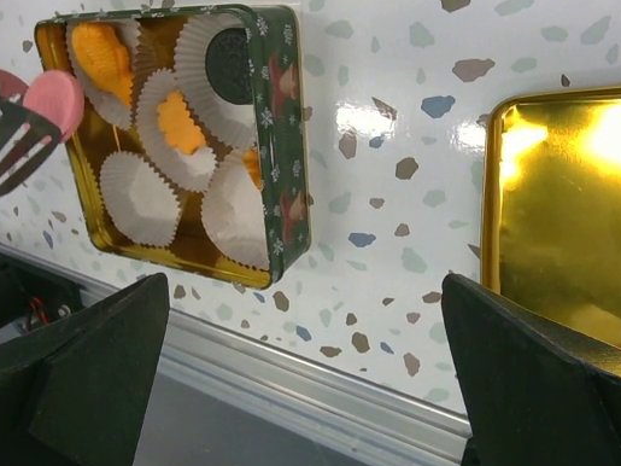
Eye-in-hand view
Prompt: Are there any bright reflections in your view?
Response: Yes, light glares off the shiny gold surface on the right and the speckled tabletop.

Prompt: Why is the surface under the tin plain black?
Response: It isn't plain black; it is a pale surface speckled with brown, blue and greenish patches.

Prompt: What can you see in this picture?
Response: An open tin with paper cups and colourful cookie-like pieces sits on a speckled surface beside a shiny gold tray or lid, with a dark slotted tool holding a pink round piece at the left and dark gripper jaws at the bottom.

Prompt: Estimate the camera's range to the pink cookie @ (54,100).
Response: 28.6 cm.

